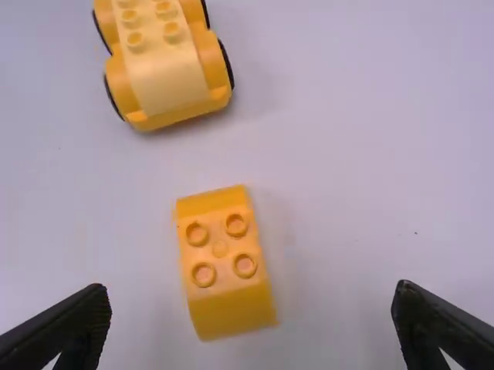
Measured left/right from the fingertips, the yellow block near (225, 277) sits 0.009 m to the left.
Projected onto the approach axis, the distance from the fingertips to the yellow block near (225, 277) comes to 0.017 m.
